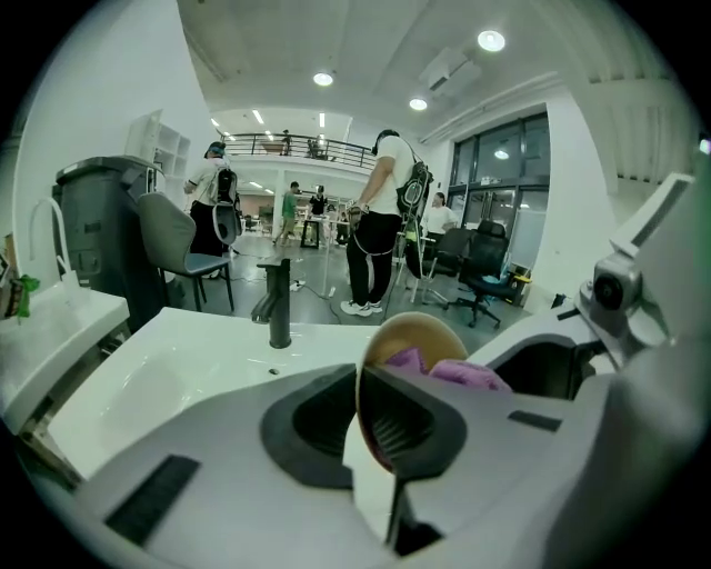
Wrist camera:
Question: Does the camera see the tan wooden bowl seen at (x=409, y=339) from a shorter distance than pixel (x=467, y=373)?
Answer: no

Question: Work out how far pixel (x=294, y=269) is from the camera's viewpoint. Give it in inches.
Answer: 88.0 in

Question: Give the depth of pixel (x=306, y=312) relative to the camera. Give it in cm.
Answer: 132.2 cm

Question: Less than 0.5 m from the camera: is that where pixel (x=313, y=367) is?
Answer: yes

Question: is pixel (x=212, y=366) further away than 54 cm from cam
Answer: no

